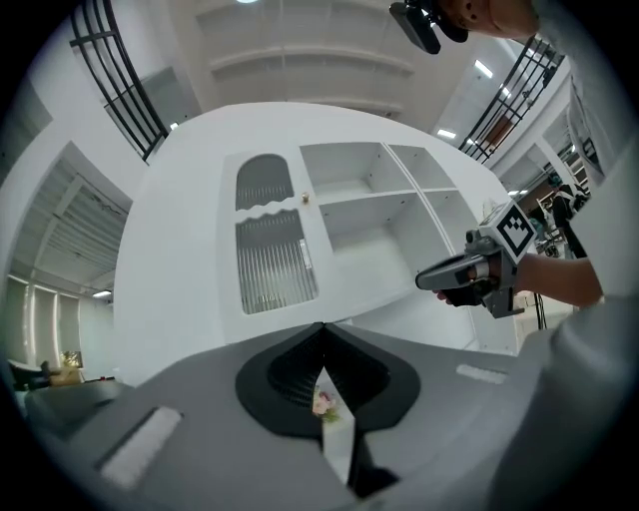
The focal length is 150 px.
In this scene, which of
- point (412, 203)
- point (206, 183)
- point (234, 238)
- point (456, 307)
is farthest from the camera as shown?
point (206, 183)

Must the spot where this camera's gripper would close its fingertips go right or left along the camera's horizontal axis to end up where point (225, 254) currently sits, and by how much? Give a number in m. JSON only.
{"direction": "left", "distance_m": 0.258}

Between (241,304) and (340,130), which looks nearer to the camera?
(241,304)

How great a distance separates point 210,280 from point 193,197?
53.8cm

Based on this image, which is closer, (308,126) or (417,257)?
(417,257)

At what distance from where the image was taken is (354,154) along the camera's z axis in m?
0.616

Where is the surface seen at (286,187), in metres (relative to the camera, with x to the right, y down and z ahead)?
(-0.109, -0.204, 0.432)

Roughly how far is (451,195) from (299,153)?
0.706m

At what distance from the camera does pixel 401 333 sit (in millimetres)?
543

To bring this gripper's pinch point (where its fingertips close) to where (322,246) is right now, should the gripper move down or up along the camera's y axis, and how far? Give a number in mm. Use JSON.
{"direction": "up", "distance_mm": 72}

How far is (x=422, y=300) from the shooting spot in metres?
0.594

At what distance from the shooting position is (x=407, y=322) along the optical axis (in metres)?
0.559

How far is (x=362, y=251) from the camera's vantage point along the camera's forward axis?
0.648m

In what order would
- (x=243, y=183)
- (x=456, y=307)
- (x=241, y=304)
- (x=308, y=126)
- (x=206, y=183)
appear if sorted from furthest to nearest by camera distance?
(x=308, y=126) → (x=206, y=183) → (x=456, y=307) → (x=243, y=183) → (x=241, y=304)

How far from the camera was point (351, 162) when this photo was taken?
659mm

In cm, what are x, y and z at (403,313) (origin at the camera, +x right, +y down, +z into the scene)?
(35.1, 25.8, 57.1)

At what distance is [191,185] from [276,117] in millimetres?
936

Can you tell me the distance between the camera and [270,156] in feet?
1.586

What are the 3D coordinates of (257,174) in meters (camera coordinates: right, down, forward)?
(-0.219, -0.270, 0.454)

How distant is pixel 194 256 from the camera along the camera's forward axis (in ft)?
1.851

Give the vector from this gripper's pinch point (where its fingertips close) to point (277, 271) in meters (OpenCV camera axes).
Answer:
(-0.117, -0.008, 0.248)

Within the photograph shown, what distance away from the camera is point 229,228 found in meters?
0.376

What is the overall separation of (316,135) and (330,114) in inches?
18.57

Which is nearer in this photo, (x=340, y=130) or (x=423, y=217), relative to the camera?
(x=423, y=217)

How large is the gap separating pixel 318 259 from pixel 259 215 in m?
0.206

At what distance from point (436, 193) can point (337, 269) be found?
21.95 inches

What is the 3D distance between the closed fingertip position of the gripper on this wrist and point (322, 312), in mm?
220
